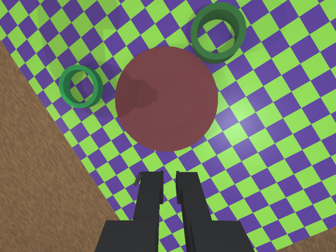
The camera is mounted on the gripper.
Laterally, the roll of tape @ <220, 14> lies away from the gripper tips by 11 centimeters right.
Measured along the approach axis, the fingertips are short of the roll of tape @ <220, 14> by 29 centimeters.
